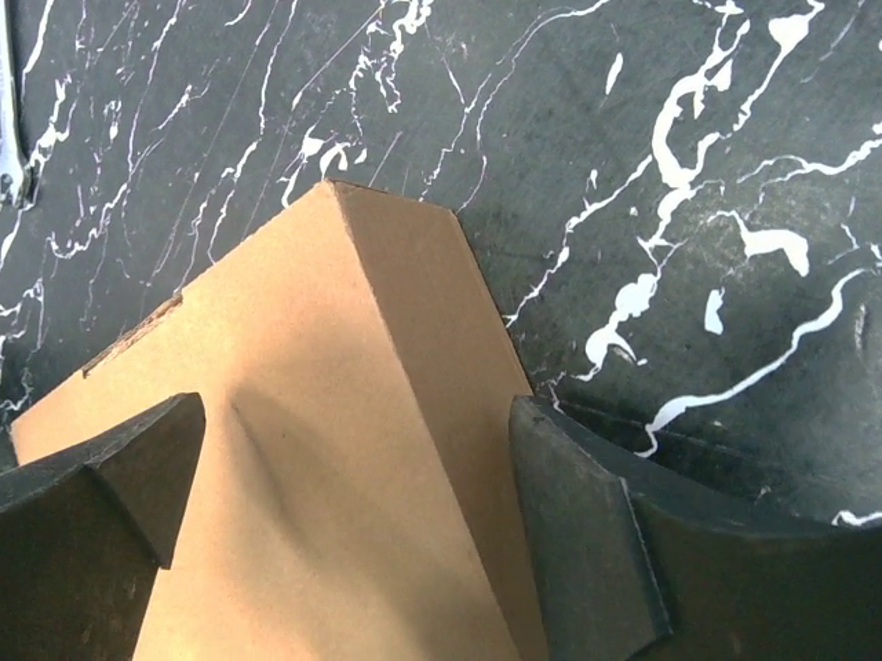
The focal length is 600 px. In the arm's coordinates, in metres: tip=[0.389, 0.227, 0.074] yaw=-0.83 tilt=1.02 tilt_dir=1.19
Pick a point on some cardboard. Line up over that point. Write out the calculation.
Cardboard: pixel (350, 554)
Where the gripper would land: (351, 407)
Gap right in the image ≈ 0.004 m
Gap up in the image ≈ -0.034 m
Image right, in the arm's axes = (cos(yaw), sin(yaw)) = (cos(-0.83), sin(-0.83)) = (0.675, -0.738)
Image up, in the arm's axes = (-sin(yaw), cos(yaw)) = (0.738, 0.675)
Move = gap right × image right + gap up × image up = 0.004 × (0.675, -0.738) + (-0.034) × (0.738, 0.675) = (-0.022, -0.026) m
Goal = tip + move = (0.389, 0.227) + (-0.022, -0.026) = (0.367, 0.201) m
Length of the move = √((-0.022)² + (-0.026)²) = 0.034 m
Lined up before moving (within 0.02 m)? 0.034 ≥ 0.02, so no
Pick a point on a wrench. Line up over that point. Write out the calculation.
Wrench: pixel (14, 172)
Where the gripper would land: (351, 407)
Gap right in the image ≈ -0.278 m
Gap up in the image ≈ 0.112 m
Image right, in the arm's axes = (cos(yaw), sin(yaw)) = (cos(-0.83), sin(-0.83)) = (0.675, -0.738)
Image up, in the arm's axes = (-sin(yaw), cos(yaw)) = (0.738, 0.675)
Move = gap right × image right + gap up × image up = -0.278 × (0.675, -0.738) + 0.112 × (0.738, 0.675) = (-0.105, 0.281) m
Goal = tip + move = (0.389, 0.227) + (-0.105, 0.281) = (0.284, 0.508) m
Length of the move = √((-0.105)² + 0.281²) = 0.300 m
Lined up before moving (within 0.02 m)? 0.300 ≥ 0.02, so no
